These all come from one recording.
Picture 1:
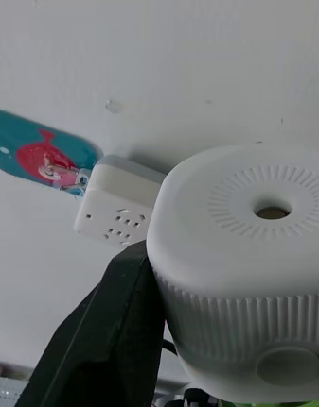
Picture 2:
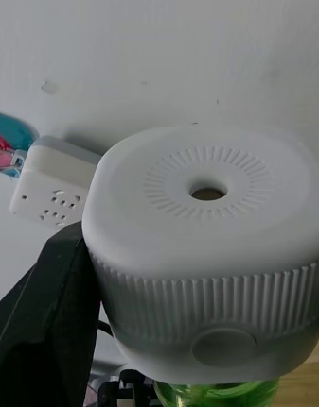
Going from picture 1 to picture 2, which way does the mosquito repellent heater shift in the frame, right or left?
left
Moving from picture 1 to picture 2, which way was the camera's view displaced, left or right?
right
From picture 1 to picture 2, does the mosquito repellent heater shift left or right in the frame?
left
